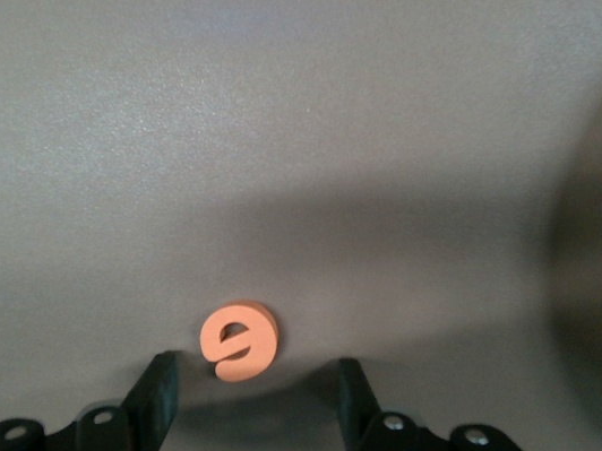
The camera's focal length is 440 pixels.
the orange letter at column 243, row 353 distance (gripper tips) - 23 millimeters.
